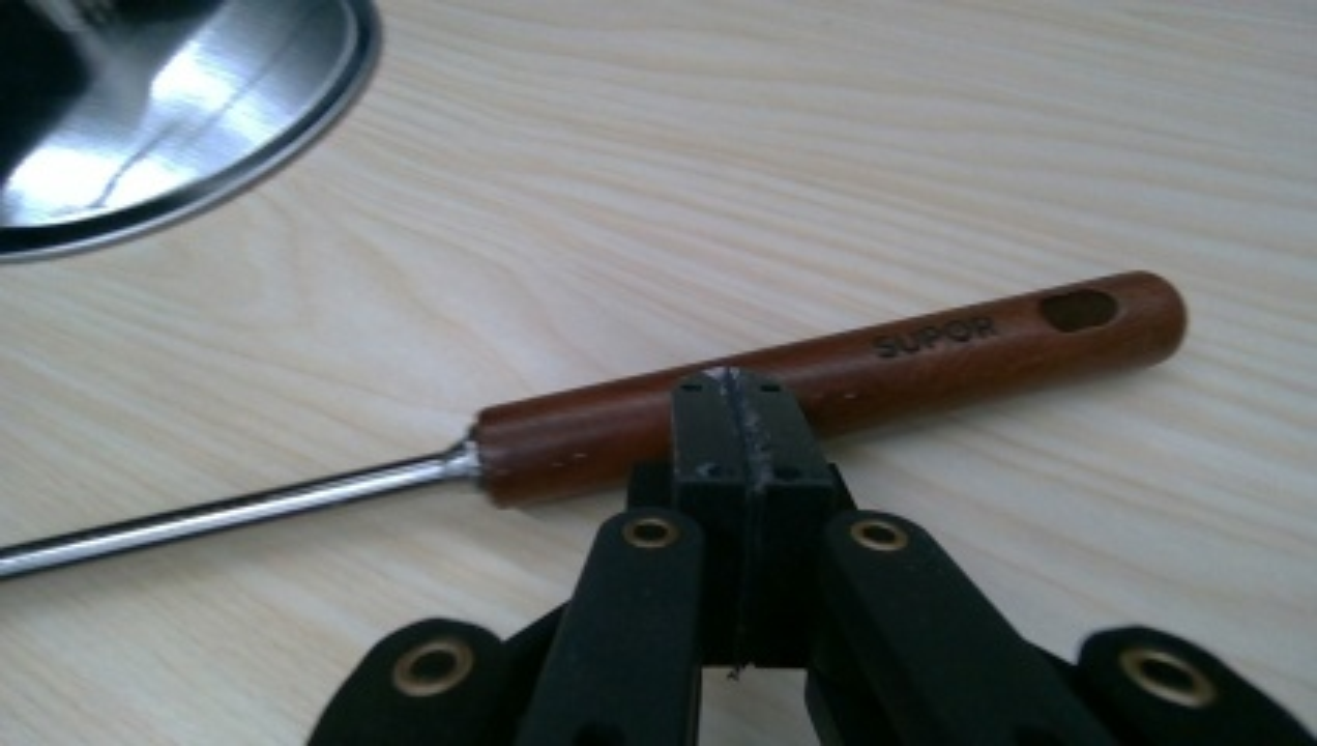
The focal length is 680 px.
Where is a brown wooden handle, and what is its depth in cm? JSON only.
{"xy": [563, 442], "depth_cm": 9.5}
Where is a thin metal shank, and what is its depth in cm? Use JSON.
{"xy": [240, 511], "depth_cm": 11.8}
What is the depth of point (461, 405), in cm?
13.2
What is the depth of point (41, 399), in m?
0.14
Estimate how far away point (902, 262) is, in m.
0.15
